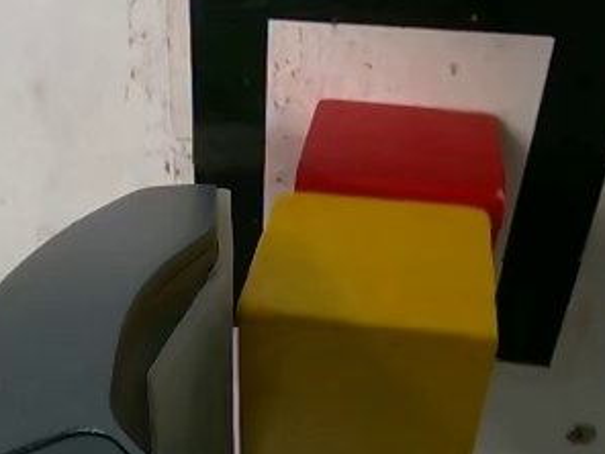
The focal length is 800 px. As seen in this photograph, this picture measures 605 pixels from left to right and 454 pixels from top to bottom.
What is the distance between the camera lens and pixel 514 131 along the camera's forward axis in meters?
0.19

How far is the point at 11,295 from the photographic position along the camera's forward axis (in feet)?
0.30

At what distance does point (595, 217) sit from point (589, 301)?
24 mm

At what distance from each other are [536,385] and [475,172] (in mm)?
88

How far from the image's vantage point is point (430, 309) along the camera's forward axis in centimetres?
11.4

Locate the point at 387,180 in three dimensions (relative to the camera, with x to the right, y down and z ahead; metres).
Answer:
(0.015, -0.008, 0.154)

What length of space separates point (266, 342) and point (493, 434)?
14.0 centimetres

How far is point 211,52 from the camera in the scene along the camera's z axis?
18.6 cm

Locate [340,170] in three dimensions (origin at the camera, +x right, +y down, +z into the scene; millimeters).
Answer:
(7, -10, 156)

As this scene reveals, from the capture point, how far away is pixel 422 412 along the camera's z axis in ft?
0.37

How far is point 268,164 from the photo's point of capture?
0.652ft

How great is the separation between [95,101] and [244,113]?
3.7 centimetres

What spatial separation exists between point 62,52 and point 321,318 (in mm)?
112

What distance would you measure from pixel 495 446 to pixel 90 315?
0.578 ft

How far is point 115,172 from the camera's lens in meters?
0.20

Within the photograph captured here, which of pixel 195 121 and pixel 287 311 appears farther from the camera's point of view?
pixel 195 121

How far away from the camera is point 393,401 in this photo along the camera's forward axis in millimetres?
114

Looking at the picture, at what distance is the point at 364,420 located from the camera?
4.53 inches

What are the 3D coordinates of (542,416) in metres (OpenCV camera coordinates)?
(0.066, 0.053, 0.227)
